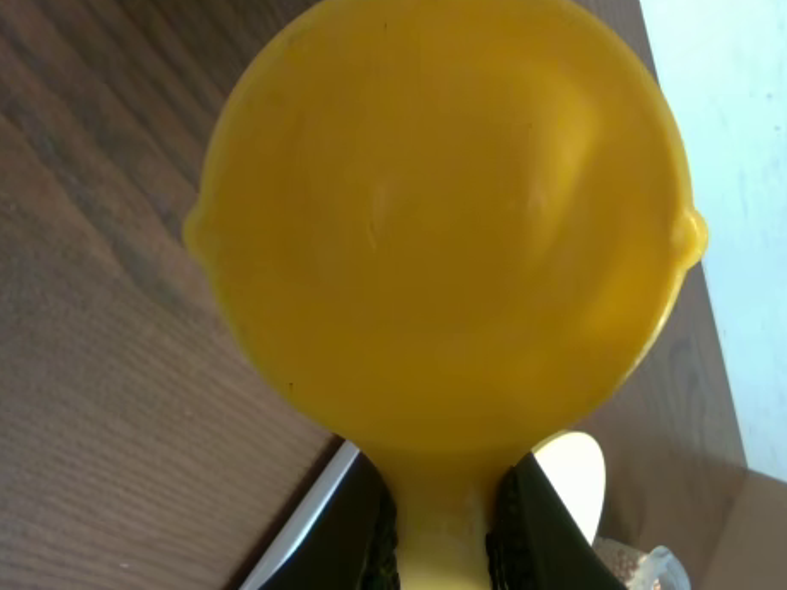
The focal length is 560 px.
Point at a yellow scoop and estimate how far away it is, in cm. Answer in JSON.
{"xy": [445, 231], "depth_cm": 7.5}
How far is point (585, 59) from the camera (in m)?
0.078
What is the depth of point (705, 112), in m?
0.433
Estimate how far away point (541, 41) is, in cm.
7.6
